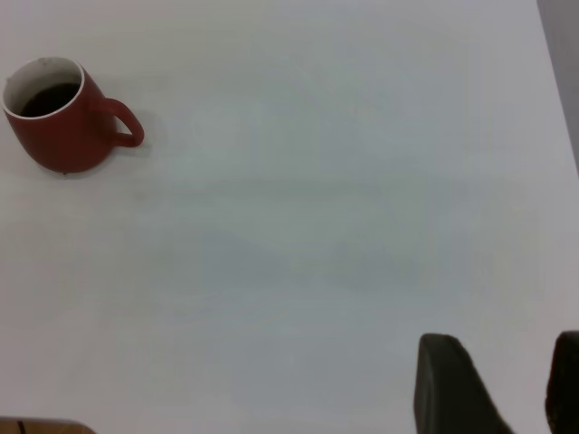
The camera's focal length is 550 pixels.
Q: Is the point at (213, 95) set back farther from the camera than the point at (160, 305)? (Y/N)
A: Y
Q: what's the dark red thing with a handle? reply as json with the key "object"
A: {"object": "mug"}
Q: The cup seen at (54, 136) is less than 38 cm from camera, true? (Y/N)
A: N
Q: Need depth of the point at (517, 29) from the camera.
A: The z-distance from the camera to the point at (517, 29) is 65.2 cm.
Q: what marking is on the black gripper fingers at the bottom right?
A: ridges along them
Q: I want to know how far the point at (563, 369) is from the camera.
A: As far as I can tell, the point at (563, 369) is 12.1 cm from the camera.
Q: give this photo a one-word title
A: tabletop
